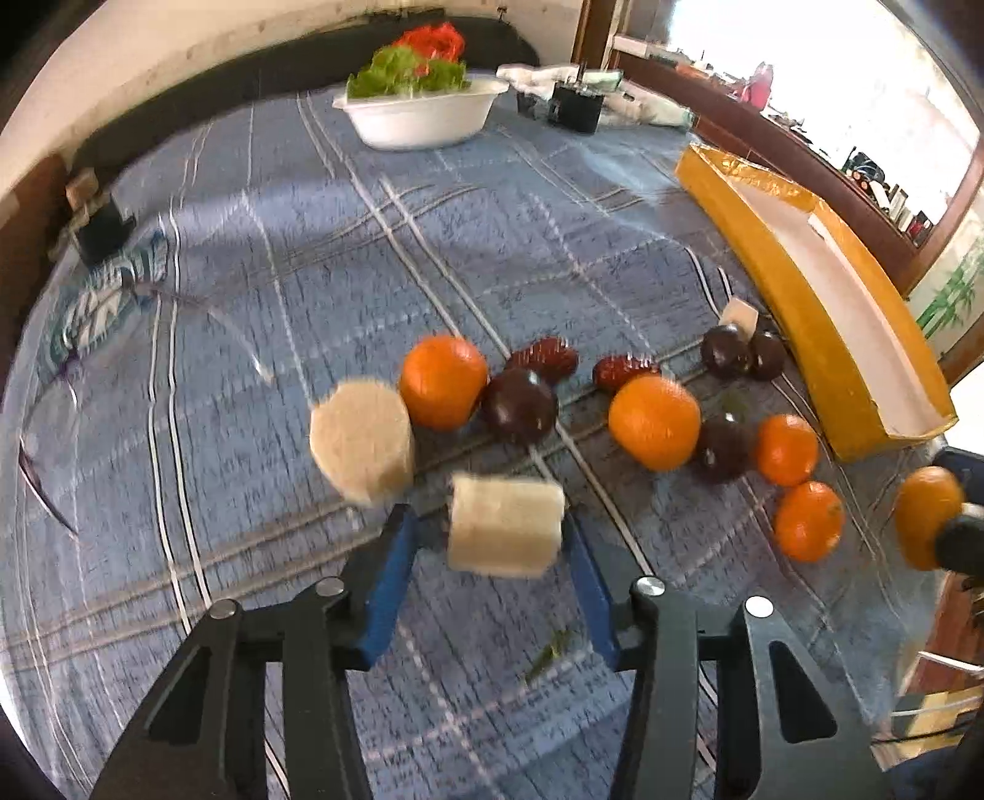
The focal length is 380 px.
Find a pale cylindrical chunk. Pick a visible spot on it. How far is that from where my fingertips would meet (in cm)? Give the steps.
Where the fingertips would meet: pixel (489, 512), depth ≈ 13.1 cm
Pale cylindrical chunk: pixel (360, 429), depth ≈ 10.9 cm
Ahead = object depth − fingertip depth = 10.9 − 13.1 = -2.2 cm
Right of the fingertips ≈ -3.9 cm
Down from the fingertips ≈ -3.0 cm
Distance = √(ahead² + right² + down²) = √((-2.2)² + (-3.9)² + (-3.0)²) = 5.4 cm
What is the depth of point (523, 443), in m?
0.133
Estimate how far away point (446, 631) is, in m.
0.108
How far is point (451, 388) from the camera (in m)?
0.124
